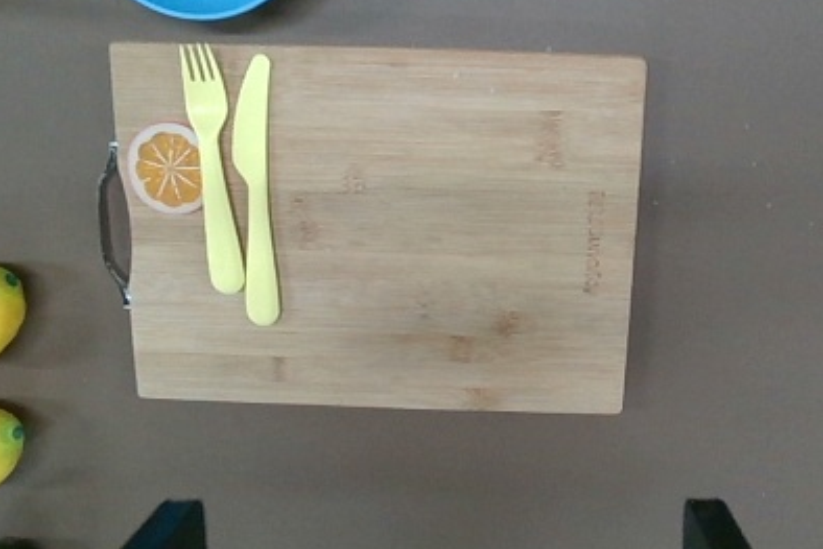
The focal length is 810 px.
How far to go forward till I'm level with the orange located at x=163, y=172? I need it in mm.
The orange located at x=163, y=172 is 347mm ahead.

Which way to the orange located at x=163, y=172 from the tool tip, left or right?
From what I can see, left.

